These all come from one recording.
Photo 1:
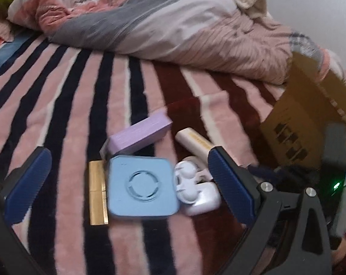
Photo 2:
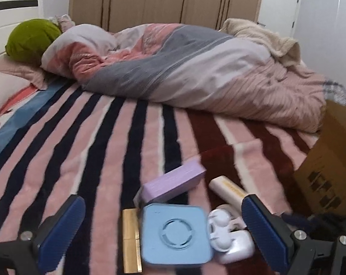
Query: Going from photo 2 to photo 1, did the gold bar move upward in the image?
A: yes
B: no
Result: A
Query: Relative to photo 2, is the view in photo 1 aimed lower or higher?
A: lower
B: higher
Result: A
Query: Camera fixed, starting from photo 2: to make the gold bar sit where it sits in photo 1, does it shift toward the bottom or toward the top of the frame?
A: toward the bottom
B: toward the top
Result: B
